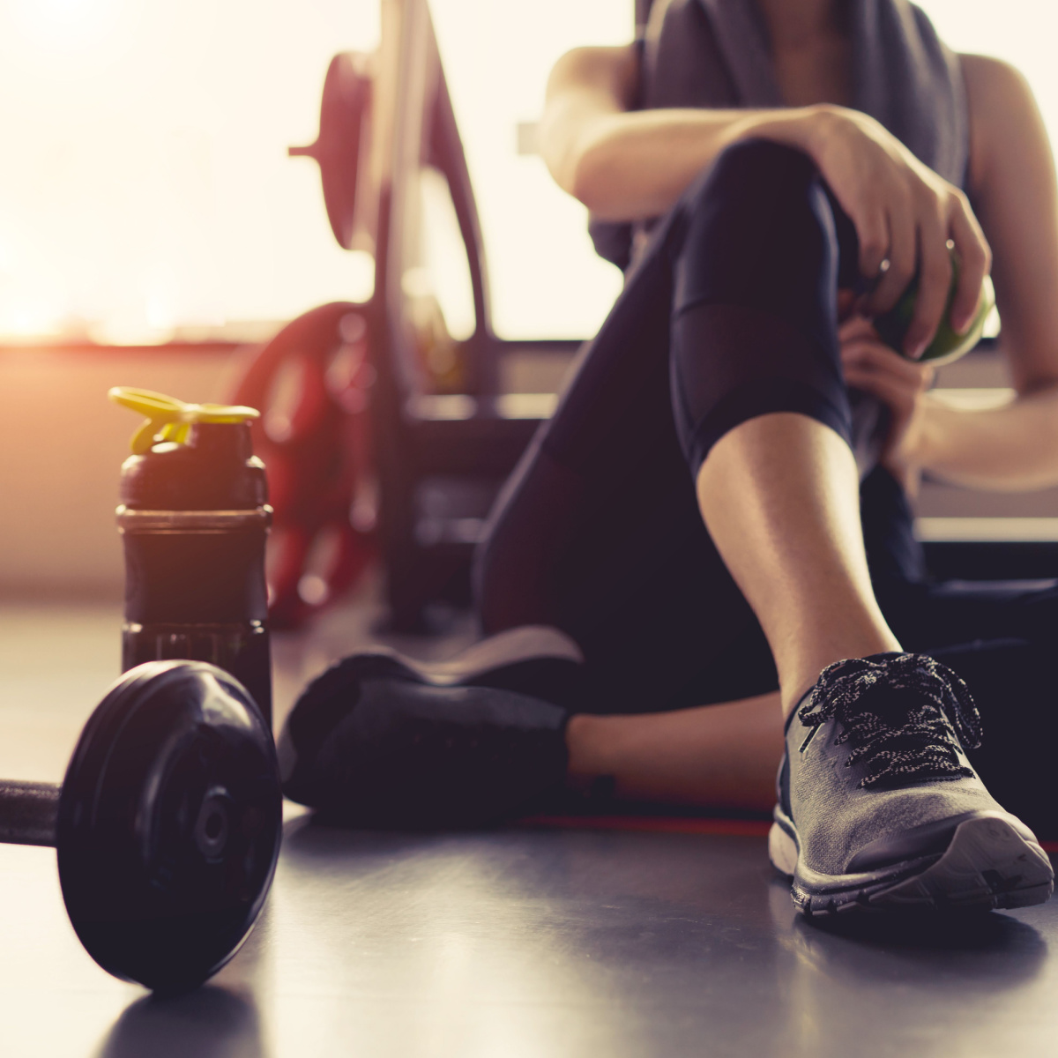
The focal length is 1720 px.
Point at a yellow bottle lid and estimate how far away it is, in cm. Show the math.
Location: (173, 416)
Opposite edges: (107, 395), (258, 418)
Size in the image = √((258 - 107)² + (418 - 395)²) = 153 px
Actual size ≈ 9.6 cm
Depth = focal length · actual size / size in the image = 1720 · 9.6 / 153 = 107.9 cm
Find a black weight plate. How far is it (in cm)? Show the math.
Location: (170, 823)
Opposite edges: (154, 988), (186, 661)
Size in the image = √((186 - 154)² + (988 - 661)²) = 329 px
Actual size ≈ 15.8 cm
Depth = focal length · actual size / size in the image = 1720 · 15.8 / 329 = 82.6 cm
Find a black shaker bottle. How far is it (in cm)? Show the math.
Location: (195, 539)
Opposite edges: (173, 398), (268, 719)
Size in the image = √((268 - 173)² + (719 - 398)²) = 335 px
Actual size ≈ 21.2 cm
Depth = focal length · actual size / size in the image = 1720 · 21.2 / 335 = 108.8 cm
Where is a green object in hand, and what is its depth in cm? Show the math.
Location: (943, 330)
Opposite edges: (878, 334), (994, 307)
Size in the image = √((994 - 878)² + (334 - 307)²) = 119 px
Actual size ≈ 7.9 cm
Depth = focal length · actual size / size in the image = 1720 · 7.9 / 119 = 114.2 cm
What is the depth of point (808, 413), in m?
1.00
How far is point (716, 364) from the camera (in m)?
1.03
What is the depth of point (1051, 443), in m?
1.41
